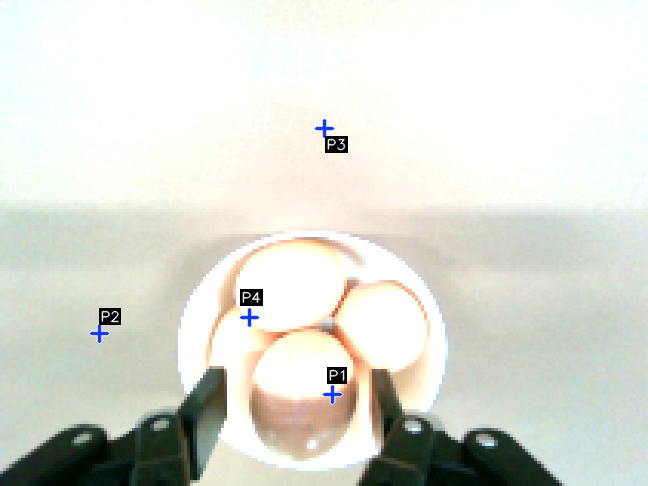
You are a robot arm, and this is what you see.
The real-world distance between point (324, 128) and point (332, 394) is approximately 0.121 m.
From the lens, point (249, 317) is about 0.167 m away.
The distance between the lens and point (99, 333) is 0.218 m.
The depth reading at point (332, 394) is 0.146 m.
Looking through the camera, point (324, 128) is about 0.191 m away.
